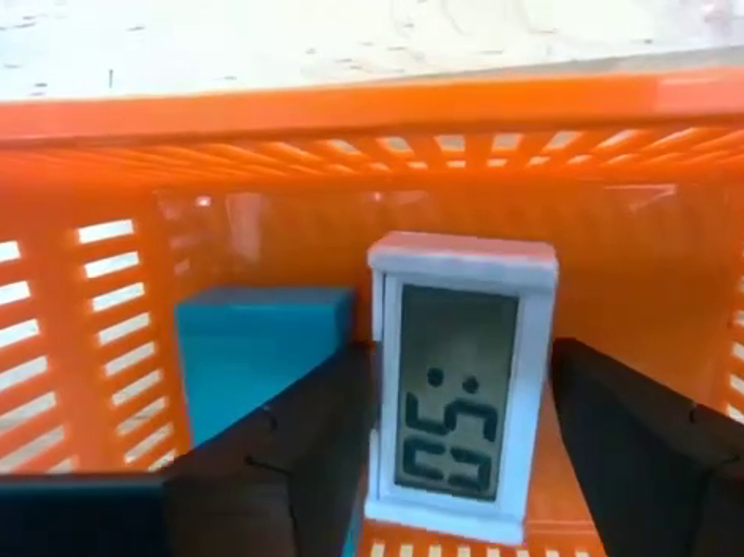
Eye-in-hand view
Which is the closer one to the gripper tips, the teal block at (261, 357) or the orange tray at (65, 300)?
the teal block

